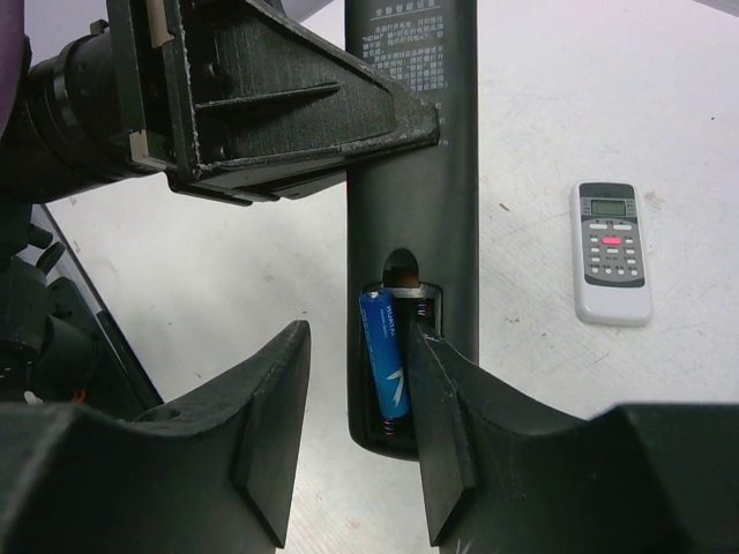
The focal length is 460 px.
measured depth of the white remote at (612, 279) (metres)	0.359
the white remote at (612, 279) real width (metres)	0.053
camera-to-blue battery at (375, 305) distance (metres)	0.146
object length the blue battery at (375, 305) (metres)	0.042
